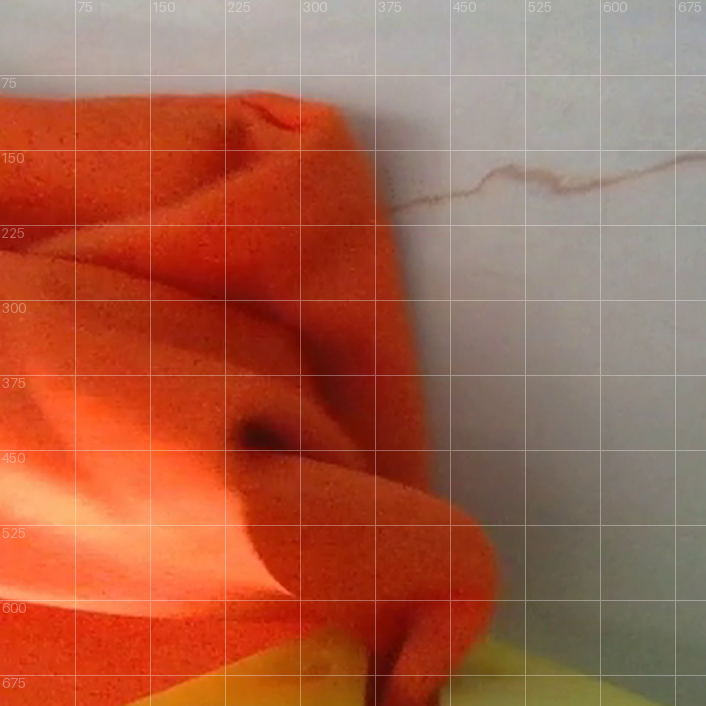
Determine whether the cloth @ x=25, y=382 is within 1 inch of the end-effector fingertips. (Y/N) N
